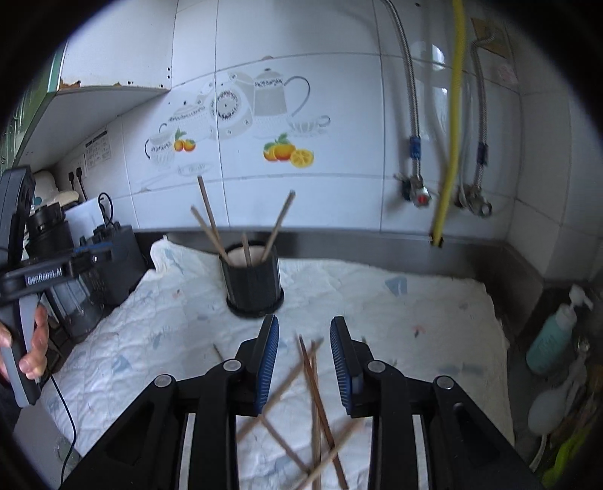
Which is closer: the holder seen at (253,287), the spot at (312,197)? Reply in plain English.
=> The holder seen at (253,287), I think.
Which is at a greater distance from the camera, the spot at (241,278) or the spot at (149,140)? Reply in plain English.
=> The spot at (149,140) is further away.
How far back from the lens is the spot at (295,132)? Reply in plain English.
=> Around 38.9 centimetres.
What's the distance to the spot at (372,168) from the camera position? Reply in plain English.
=> Depth: 39.7 centimetres.
What depth does the camera see the spot at (496,255) at? Reply in plain English.
=> Roughly 39.1 centimetres.
Depth estimate for the spot at (433,225), please. Reply in plain English.
=> Roughly 42.2 centimetres from the viewpoint.
